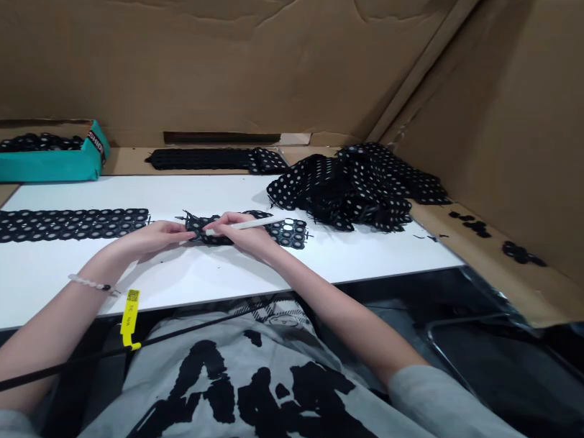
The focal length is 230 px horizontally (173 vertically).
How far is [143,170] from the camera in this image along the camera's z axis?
1.723 feet

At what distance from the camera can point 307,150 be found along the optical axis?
0.808m

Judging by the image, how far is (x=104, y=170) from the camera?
489 millimetres

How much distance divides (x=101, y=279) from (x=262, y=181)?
1.502 ft

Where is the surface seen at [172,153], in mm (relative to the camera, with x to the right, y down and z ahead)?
(-319, -234, 568)

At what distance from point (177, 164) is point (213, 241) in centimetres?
32.1

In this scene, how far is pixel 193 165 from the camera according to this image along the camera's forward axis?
1.831ft

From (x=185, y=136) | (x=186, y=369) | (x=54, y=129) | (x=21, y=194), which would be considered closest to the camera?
(x=186, y=369)

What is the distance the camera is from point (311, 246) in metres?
0.461

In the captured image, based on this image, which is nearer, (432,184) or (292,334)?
(292,334)

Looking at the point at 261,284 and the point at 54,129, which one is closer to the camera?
the point at 261,284

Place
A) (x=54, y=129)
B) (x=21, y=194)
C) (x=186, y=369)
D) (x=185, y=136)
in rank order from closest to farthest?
1. (x=186, y=369)
2. (x=21, y=194)
3. (x=54, y=129)
4. (x=185, y=136)

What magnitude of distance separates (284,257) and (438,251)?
0.341 meters

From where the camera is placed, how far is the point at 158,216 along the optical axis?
420mm

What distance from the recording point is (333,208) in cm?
47.9

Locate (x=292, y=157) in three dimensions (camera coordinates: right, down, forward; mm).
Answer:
(-3, -260, 756)

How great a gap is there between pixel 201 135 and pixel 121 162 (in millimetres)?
264

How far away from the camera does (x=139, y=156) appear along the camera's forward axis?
55.6 cm

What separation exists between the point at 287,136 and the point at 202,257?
26.40 inches

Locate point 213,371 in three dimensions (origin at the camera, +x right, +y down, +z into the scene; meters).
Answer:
(-0.109, 0.285, 0.307)

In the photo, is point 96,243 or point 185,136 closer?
point 96,243

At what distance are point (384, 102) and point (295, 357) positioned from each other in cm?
85.5

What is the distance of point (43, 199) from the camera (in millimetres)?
375
